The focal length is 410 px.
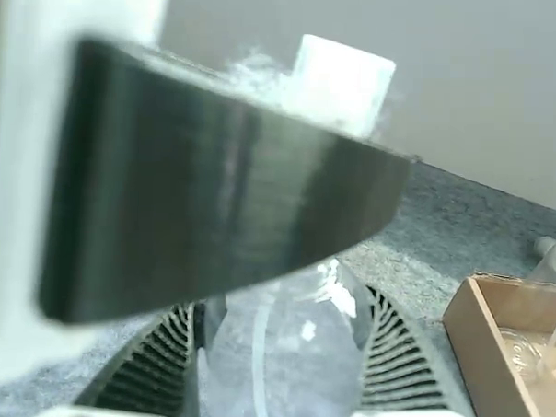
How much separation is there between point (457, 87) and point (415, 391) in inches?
15.53

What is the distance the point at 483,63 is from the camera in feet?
1.28

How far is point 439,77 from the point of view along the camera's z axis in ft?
1.34

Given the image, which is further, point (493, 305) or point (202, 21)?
point (202, 21)

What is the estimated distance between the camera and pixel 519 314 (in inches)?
10.66

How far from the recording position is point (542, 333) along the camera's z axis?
27.6 centimetres

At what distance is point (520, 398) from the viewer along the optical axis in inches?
7.77

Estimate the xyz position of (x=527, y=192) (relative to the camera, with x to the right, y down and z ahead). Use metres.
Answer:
(0.261, -0.016, 0.433)

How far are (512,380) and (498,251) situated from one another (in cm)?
17.3

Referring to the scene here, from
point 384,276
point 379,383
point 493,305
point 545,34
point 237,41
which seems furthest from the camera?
point 237,41

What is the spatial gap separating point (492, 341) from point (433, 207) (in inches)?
7.23

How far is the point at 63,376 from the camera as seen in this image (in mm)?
205

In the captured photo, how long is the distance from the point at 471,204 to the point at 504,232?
4.1 centimetres

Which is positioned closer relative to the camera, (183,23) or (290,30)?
(290,30)

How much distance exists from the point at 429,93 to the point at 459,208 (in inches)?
4.77

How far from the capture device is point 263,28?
0.45 metres

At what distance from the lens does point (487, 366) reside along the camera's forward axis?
0.23 meters

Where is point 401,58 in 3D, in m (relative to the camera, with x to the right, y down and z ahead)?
(0.123, -0.150, 0.414)

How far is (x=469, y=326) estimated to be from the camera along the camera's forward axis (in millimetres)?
248

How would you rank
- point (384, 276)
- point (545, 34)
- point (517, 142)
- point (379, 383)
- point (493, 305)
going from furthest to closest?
point (517, 142), point (545, 34), point (384, 276), point (493, 305), point (379, 383)

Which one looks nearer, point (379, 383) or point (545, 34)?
point (379, 383)

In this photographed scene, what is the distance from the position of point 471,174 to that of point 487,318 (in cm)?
25.1

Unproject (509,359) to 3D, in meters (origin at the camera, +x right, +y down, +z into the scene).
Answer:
(0.120, 0.078, 0.214)
